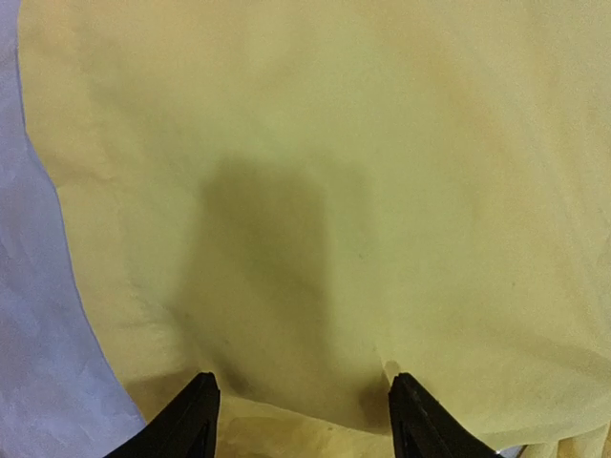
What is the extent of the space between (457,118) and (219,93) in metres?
0.091

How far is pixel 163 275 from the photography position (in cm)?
10.4

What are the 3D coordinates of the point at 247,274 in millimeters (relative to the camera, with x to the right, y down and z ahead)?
(-19, 17, 108)

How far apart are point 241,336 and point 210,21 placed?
113 millimetres

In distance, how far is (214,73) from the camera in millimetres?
102

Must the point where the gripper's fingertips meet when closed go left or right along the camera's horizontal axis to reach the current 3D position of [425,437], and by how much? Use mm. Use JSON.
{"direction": "right", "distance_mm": 30}

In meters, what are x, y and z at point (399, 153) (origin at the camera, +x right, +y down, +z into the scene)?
(0.035, -0.026, 0.113)

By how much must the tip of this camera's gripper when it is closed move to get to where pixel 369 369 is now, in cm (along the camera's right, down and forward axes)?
(2.4, 0.1, 1.7)

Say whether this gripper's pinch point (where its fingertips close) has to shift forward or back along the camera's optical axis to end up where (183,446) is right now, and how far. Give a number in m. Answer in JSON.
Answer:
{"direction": "back", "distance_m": 0.029}

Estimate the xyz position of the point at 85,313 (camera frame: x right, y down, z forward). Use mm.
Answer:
(-82, 34, 100)

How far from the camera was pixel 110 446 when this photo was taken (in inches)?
4.10

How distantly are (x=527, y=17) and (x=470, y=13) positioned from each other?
0.044 metres

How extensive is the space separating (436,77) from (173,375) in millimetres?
154

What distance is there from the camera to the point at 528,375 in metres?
0.118

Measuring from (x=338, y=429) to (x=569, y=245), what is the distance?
0.437 ft

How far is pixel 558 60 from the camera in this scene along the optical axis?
12.3cm

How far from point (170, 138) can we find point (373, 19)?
9.0 cm

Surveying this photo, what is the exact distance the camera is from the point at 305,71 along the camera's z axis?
0.107m

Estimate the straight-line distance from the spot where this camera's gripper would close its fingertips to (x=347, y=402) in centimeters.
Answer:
2.7

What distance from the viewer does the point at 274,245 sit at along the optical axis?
0.108 meters

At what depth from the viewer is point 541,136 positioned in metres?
0.120

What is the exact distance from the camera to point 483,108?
0.117 m
